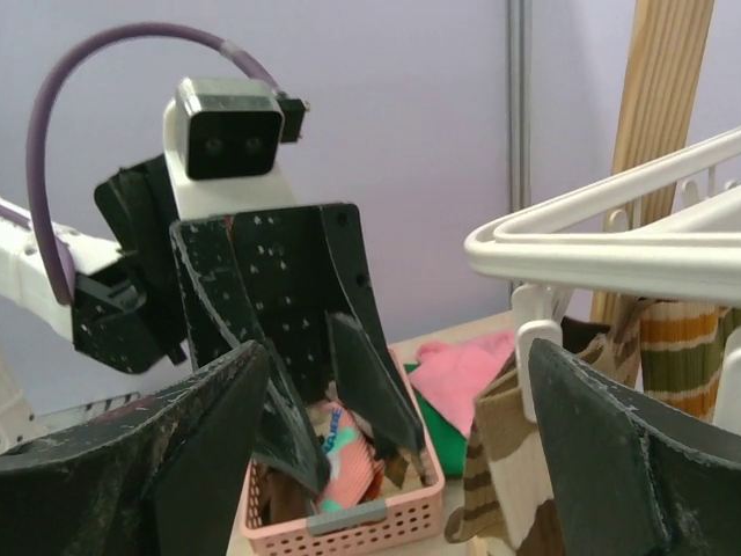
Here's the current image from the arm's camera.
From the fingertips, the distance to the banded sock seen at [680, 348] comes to 247 mm.
